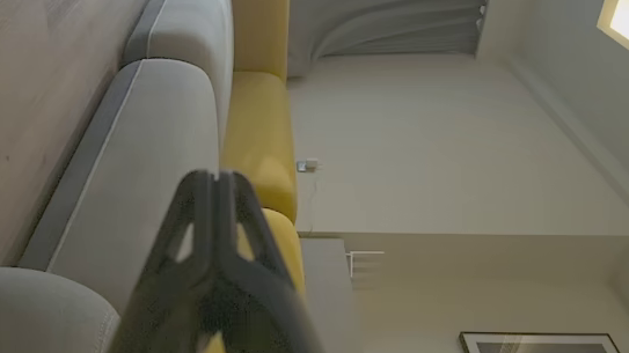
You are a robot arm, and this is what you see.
**Question:** Which of the surface at x=475, y=123 or the surface at x=337, y=163 is the shorter distance from the camera?
Options: the surface at x=475, y=123 | the surface at x=337, y=163
**Answer:** the surface at x=337, y=163

**Question:** Tell me the distance between the surface at x=441, y=116 and the surface at x=331, y=293.
Options: 1.3 m | 0.6 m | 0.9 m | 1.8 m
**Answer:** 1.8 m

**Question:** How far is the surface at x=475, y=123 to the surface at x=206, y=141?
Options: 10.6 m | 5.1 m | 2.5 m
**Answer:** 2.5 m

**Question:** Compared with the surface at x=592, y=147, is the surface at x=331, y=293 farther from the camera?
Options: No | Yes
**Answer:** No

